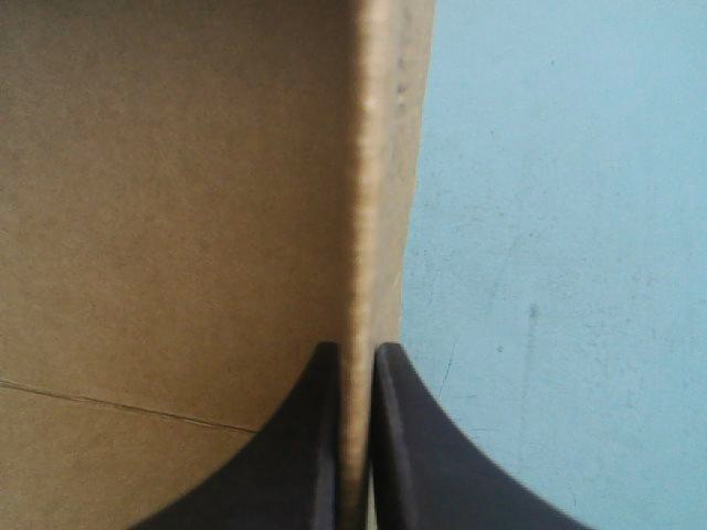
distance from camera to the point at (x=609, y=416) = 37.7 centimetres.
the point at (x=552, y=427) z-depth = 37.2 centimetres.
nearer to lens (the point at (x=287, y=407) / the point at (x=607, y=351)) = The point at (x=287, y=407).
